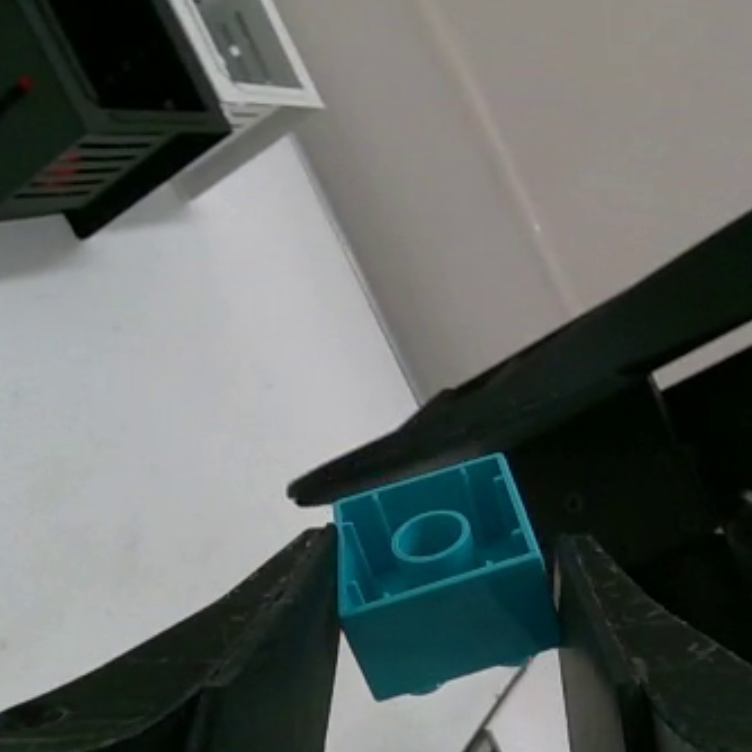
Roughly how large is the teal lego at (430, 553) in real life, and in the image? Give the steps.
Real span ≈ 3.4 cm
Endpoints: (407, 479), (469, 675)
Span in the image = √((469 − 407)² + (675 − 479)²) = 206 px
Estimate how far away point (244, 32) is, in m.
0.549
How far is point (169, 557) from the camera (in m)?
0.500
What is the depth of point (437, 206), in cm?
79.8
